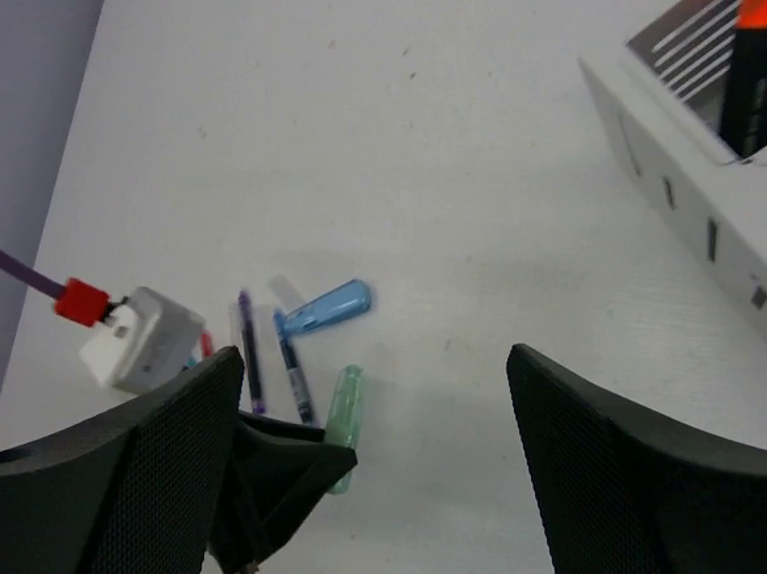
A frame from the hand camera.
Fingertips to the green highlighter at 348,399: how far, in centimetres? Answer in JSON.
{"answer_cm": 22.6}
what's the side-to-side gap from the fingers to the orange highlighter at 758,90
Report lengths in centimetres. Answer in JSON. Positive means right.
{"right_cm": 16.0}
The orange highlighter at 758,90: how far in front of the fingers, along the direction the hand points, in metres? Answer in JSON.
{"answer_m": 0.117}
